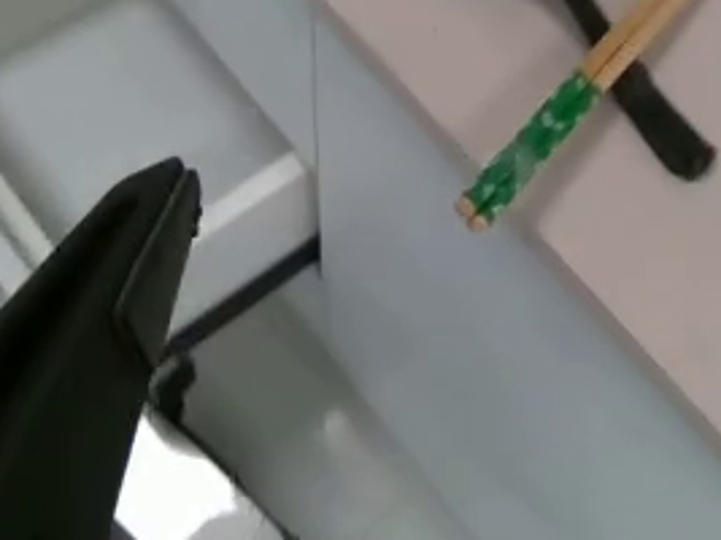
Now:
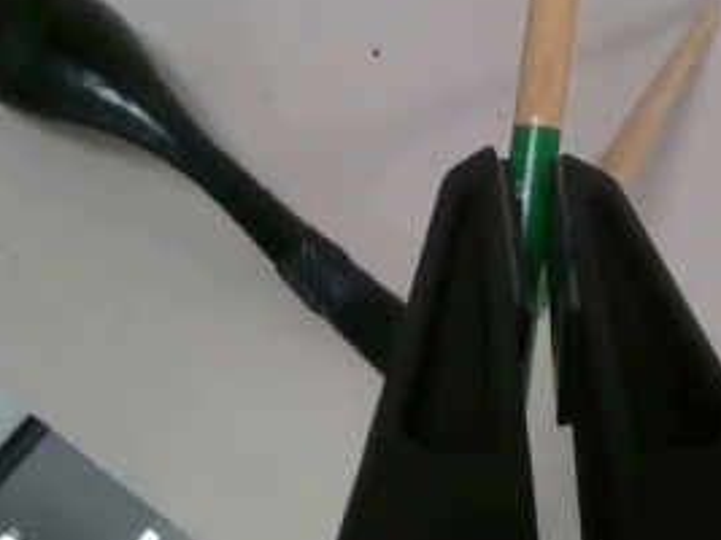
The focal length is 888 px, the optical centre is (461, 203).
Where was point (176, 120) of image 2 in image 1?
out of view
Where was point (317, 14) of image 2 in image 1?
out of view
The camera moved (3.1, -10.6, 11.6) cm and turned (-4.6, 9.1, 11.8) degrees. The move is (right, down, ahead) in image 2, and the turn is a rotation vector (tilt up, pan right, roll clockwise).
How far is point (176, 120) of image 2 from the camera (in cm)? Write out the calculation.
In image 1: out of view, so can't triangulate
Depth ~ 22.7 cm
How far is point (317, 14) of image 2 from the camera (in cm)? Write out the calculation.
In image 1: out of view, so can't triangulate
Depth ~ 27.9 cm
